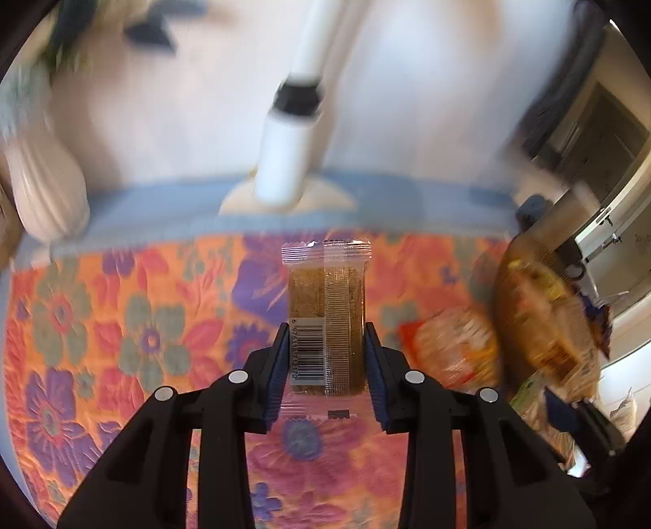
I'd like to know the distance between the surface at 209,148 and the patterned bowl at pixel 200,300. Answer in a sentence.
I don't see any patterned bowl in this image.
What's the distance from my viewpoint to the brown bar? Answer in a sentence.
From where the picture was taken, the brown bar is about 11 cm away.
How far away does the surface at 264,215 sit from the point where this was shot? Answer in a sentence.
Measured from the camera, the surface at 264,215 is 22 cm away.
